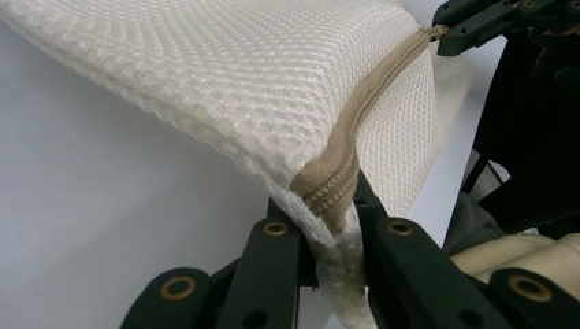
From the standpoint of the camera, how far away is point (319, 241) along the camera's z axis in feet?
0.24

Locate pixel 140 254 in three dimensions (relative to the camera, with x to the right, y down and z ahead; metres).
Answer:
(-0.054, 0.032, 0.106)

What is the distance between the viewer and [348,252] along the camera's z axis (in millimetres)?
75

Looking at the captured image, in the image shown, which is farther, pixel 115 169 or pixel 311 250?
pixel 115 169

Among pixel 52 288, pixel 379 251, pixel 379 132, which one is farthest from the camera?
pixel 379 132

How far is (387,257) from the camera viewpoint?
6.1cm

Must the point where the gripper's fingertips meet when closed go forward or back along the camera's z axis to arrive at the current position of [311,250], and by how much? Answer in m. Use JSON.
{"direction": "back", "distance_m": 0.038}

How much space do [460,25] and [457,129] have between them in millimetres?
70

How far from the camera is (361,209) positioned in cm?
8.1

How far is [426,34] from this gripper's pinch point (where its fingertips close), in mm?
149

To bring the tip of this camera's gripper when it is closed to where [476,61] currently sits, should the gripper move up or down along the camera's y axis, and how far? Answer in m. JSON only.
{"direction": "up", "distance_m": 0.107}

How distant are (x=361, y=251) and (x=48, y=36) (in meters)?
0.11

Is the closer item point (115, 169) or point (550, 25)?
point (115, 169)

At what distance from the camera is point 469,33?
182mm

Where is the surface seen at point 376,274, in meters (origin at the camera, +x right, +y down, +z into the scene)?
(0.021, 0.026, 0.071)

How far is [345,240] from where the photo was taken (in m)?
0.07

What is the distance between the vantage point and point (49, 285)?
3.64 inches

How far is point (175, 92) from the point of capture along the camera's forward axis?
0.262ft

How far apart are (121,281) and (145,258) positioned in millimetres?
10

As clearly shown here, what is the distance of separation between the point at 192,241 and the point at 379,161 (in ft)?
0.29

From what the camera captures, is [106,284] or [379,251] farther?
[106,284]

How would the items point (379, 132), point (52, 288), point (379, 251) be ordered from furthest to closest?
point (379, 132) > point (52, 288) > point (379, 251)

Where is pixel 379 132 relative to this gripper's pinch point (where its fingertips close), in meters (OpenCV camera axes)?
(0.035, -0.024, 0.034)

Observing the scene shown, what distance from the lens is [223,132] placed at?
0.250 ft

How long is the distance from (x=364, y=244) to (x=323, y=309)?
0.112 ft

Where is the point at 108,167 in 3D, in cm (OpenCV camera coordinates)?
(-7.1, 0.1, 11.6)

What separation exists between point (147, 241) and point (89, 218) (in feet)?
0.07
